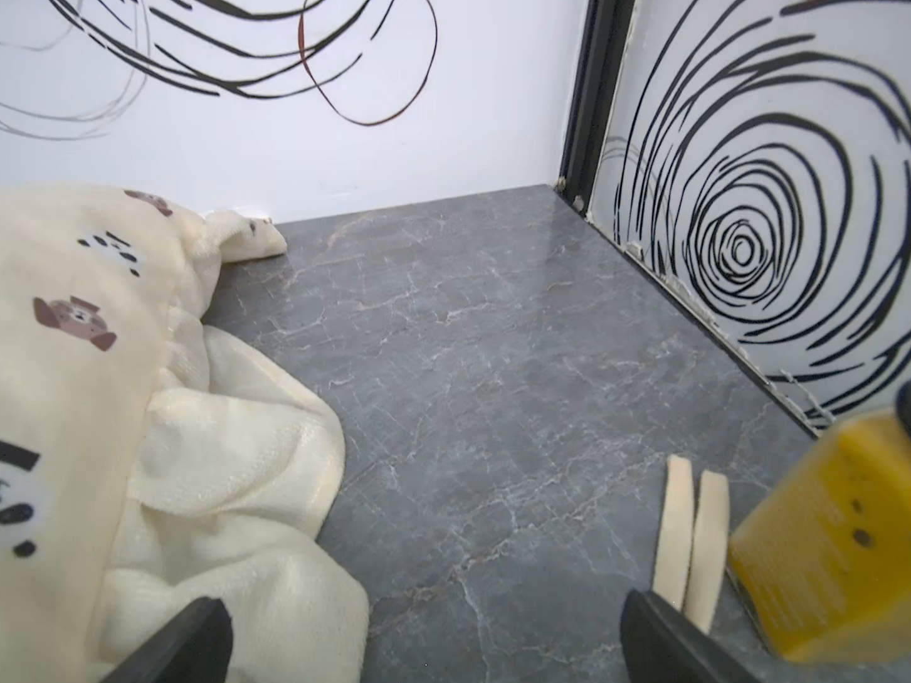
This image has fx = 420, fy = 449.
end effector tip to the fabric near (88, 468) distance (metres) ... 0.131
